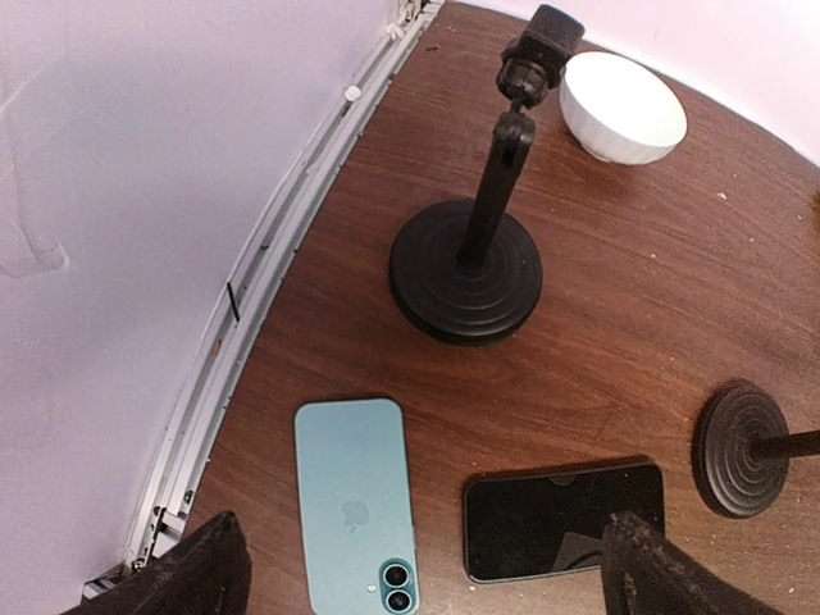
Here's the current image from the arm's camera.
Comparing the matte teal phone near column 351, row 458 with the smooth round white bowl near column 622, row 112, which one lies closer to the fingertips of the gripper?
matte teal phone
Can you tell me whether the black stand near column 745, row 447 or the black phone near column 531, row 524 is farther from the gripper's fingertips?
black stand
